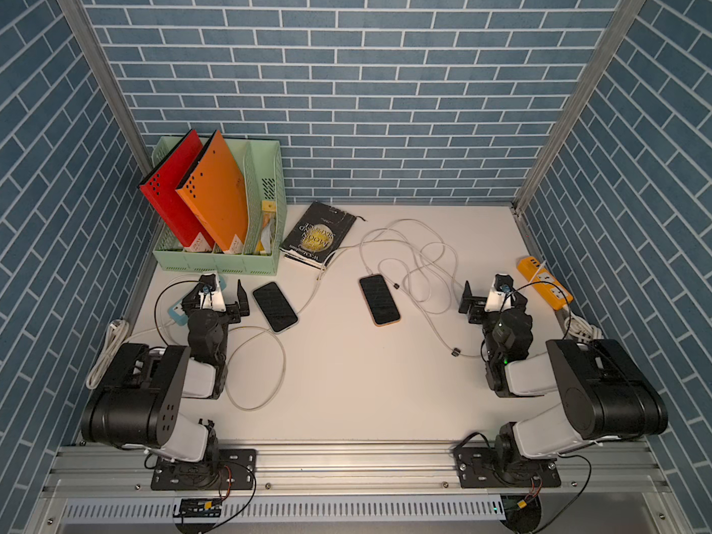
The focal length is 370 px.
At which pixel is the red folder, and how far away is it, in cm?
(158, 188), 87.6 cm
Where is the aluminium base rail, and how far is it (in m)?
(590, 470), 0.680 m
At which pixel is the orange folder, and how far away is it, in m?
(219, 177), 0.984 m
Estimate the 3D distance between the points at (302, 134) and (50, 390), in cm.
83.5
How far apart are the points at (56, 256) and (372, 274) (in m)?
0.749
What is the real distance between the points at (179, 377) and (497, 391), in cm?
57.7
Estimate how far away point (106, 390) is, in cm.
46.8
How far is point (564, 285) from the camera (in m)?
1.033
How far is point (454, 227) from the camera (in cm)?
118.7
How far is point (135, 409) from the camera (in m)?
0.443
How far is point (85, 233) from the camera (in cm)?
85.9
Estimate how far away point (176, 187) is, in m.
0.842
